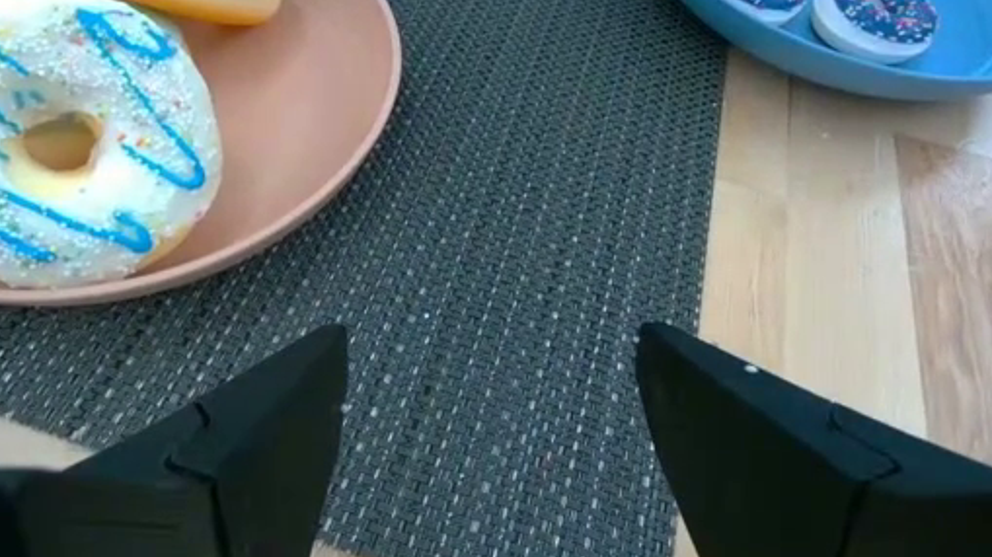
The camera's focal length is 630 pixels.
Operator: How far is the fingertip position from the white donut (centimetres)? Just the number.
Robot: 13.3
